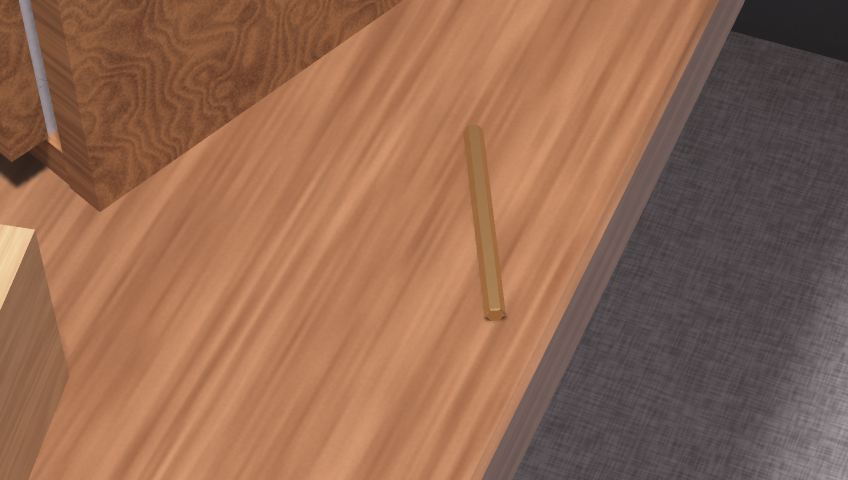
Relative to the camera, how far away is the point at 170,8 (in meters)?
0.573

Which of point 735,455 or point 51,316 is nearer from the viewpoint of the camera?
point 51,316

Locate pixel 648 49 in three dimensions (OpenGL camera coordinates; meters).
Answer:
(0.061, 0.052, -0.630)

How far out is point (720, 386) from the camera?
142.5cm

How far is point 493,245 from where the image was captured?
580 millimetres

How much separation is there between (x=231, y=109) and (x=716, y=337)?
2.865 ft

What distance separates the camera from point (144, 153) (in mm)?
597

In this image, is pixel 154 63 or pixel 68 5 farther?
pixel 154 63

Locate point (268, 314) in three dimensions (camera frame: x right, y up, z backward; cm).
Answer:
(-3.8, -1.8, -57.3)

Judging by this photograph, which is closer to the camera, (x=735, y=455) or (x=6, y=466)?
(x=6, y=466)

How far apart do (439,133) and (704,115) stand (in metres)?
0.983

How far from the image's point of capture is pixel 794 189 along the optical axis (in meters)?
1.529

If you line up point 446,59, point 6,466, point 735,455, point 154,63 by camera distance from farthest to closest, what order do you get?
point 735,455 > point 446,59 > point 154,63 > point 6,466

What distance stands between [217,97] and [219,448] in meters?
0.105

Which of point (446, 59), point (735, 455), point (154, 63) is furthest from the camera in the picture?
point (735, 455)

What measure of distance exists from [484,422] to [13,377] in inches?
4.37

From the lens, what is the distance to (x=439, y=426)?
21.64 inches

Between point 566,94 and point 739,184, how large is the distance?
92.9 centimetres

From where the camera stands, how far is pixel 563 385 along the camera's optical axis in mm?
1429

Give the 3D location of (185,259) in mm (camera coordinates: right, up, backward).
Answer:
(-60, -5, -586)

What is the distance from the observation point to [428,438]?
1.796ft

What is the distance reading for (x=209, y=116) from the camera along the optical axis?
609 millimetres

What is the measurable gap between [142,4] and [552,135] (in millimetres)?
116
